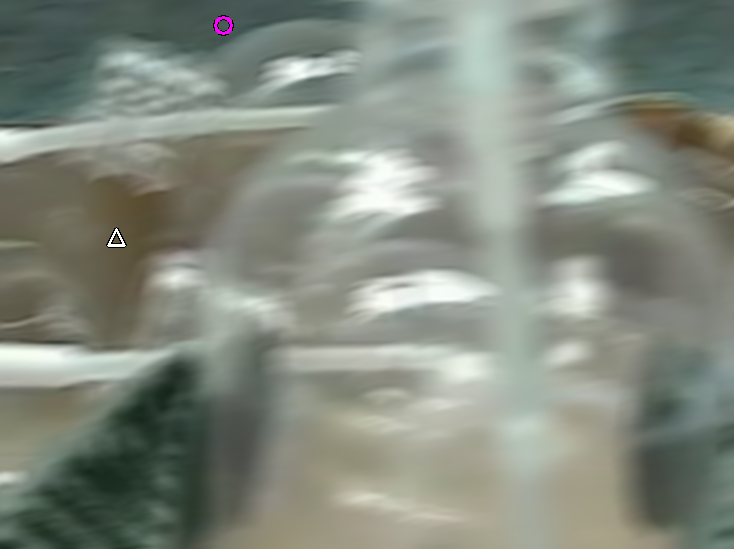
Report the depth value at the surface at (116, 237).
Approximately 16.8 centimeters.
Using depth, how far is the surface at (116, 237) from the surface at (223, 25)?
Approximately 15.1 centimeters.
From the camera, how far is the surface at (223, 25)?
Approximately 30.7 centimeters.
